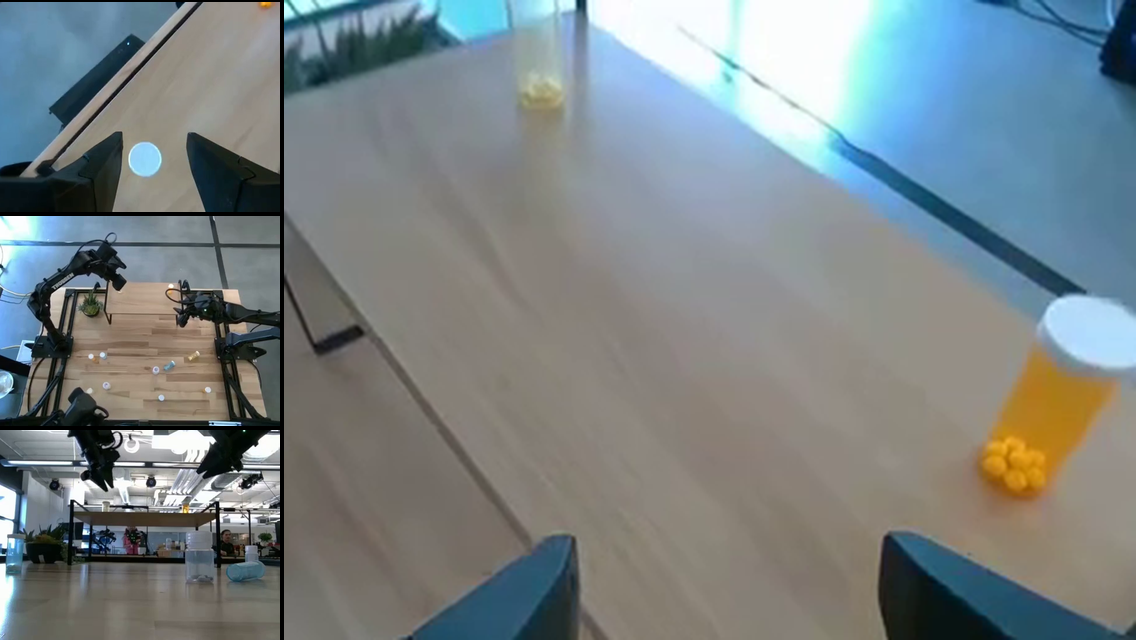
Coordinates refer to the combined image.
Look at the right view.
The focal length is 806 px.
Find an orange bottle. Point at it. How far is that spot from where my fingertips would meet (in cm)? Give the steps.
Where the fingertips would meet: at (745, 565), depth ≈ 10.9 cm
Orange bottle: at (1055, 388), depth ≈ 21.2 cm
Ahead = object depth − fingertip depth = 21.2 − 10.9 = 10.3 cm
Right of the fingertips ≈ 9.2 cm
Down from the fingertips ≈ -2.9 cm
Straight-line distance = √(ahead² + right² + down²) = √(10.3² + 9.2² + (-2.9)²) = 14.1 cm
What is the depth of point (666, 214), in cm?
32.6
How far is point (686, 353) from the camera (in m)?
0.277
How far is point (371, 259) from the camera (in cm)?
30.6
